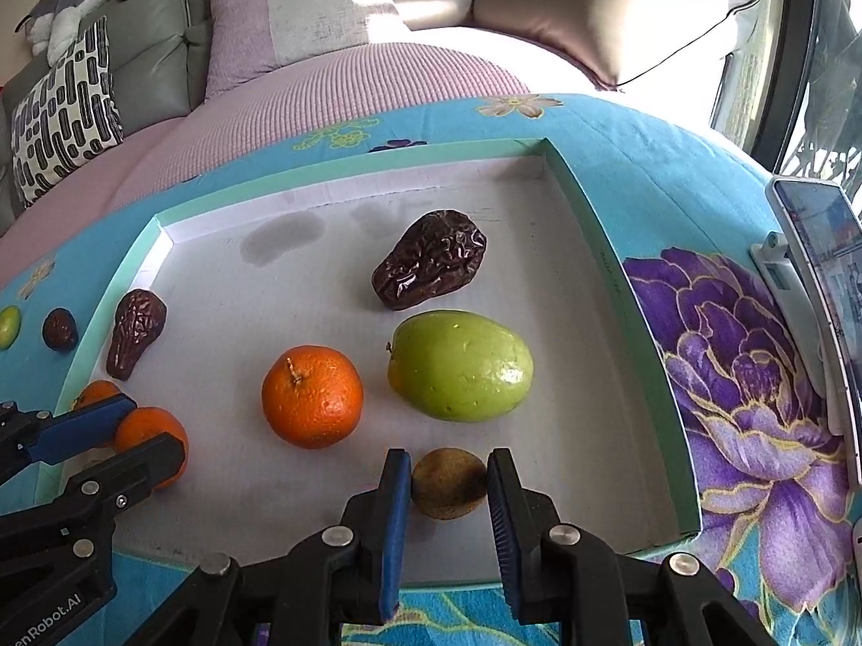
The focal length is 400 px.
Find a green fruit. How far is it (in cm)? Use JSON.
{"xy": [454, 364], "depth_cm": 12.6}
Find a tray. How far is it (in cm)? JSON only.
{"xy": [263, 267], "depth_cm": 21.9}
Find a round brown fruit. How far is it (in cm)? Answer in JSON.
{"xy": [447, 482], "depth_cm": 12.1}
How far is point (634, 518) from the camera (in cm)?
12.3
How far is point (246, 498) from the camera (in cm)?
14.3
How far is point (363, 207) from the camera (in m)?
0.239
